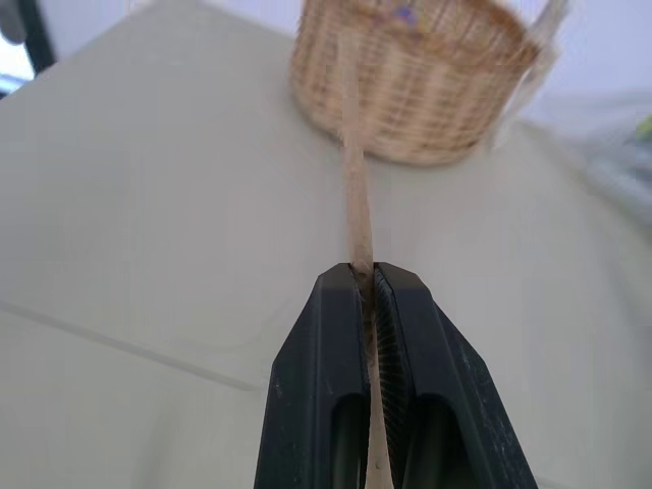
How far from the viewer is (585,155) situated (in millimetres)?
422

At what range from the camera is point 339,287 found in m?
0.078

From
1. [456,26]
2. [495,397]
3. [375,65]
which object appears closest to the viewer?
[495,397]

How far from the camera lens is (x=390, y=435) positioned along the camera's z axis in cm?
7.0

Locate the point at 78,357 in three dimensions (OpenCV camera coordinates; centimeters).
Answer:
(-12.1, 5.4, 19.6)

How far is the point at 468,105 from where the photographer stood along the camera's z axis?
1.130 ft

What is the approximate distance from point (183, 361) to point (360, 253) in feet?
0.469

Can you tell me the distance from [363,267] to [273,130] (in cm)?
27.7

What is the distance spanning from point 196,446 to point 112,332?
0.241 feet

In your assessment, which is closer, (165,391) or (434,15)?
(165,391)

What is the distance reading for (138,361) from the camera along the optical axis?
201 mm

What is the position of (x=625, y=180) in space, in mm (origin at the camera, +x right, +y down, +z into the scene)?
(303, -68, 405)

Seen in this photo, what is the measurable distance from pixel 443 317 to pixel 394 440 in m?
0.023

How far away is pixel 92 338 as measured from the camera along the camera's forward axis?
203 mm

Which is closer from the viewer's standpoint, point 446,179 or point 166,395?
point 166,395

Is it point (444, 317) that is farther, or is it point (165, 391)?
point (165, 391)

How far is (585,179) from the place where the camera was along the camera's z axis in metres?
0.418

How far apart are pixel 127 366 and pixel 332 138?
0.249 m

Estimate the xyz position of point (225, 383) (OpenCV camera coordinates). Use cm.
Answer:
(-5.1, 6.9, 20.4)

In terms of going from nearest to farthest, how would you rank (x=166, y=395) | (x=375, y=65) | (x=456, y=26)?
(x=166, y=395), (x=375, y=65), (x=456, y=26)

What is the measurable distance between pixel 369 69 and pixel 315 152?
3.16 inches

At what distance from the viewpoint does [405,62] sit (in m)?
0.316

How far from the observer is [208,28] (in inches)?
17.17
